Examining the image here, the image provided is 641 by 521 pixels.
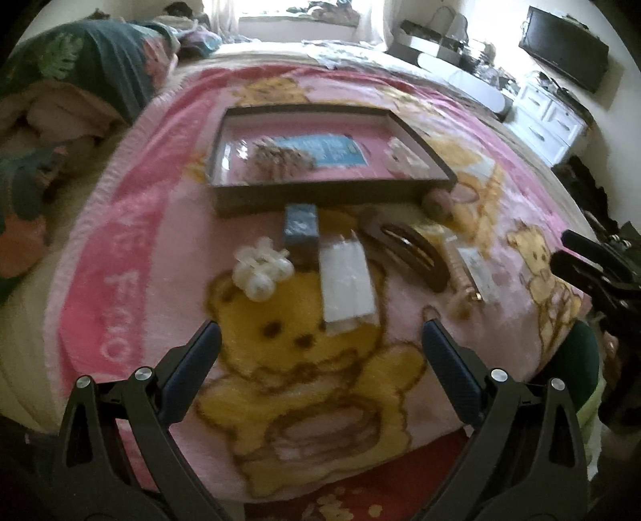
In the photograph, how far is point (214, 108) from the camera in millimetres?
408

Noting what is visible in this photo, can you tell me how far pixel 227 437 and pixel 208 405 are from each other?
27mm

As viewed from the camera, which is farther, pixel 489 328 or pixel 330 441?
pixel 489 328

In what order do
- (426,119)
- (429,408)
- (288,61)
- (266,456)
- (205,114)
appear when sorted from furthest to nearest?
(288,61) > (426,119) > (205,114) > (429,408) > (266,456)

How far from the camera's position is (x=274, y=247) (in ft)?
0.734

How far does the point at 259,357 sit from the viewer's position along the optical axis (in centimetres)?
16.3

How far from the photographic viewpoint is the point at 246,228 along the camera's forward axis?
0.234 m

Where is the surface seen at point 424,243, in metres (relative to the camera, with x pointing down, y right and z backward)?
(-0.011, 0.095, -0.212)

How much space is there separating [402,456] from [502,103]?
6.588 feet

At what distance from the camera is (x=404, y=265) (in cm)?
22.4

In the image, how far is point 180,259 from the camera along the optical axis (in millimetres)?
203

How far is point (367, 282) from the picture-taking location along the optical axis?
19.0 centimetres

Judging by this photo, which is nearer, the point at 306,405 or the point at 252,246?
the point at 306,405

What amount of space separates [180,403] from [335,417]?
0.403 feet

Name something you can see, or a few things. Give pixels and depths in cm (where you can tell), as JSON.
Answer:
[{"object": "small blue box", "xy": [300, 228], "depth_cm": 21.1}, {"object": "white pearl flower clip", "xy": [260, 268], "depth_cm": 17.9}, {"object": "clear packet", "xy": [346, 280]}]

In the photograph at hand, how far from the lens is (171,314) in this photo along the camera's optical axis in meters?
0.173

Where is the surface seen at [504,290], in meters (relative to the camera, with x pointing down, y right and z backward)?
(0.040, 0.212, -0.225)

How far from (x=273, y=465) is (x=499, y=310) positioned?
0.259 meters
